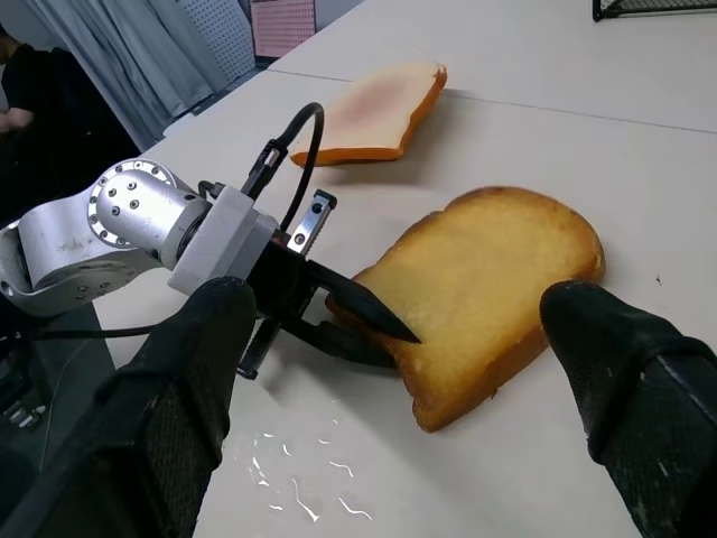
Q1. What distance separates the point at 408,126 from the point at 681,118?
Options: 130 mm | 183 mm | 259 mm
A1. 183 mm

Q2. Guess how far the point at 221,478 is from the lens.
Options: 236 mm | 139 mm
A2. 236 mm

Q3. please estimate depth for the point at 681,118
Options: 293 mm | 454 mm | 704 mm
A3. 293 mm

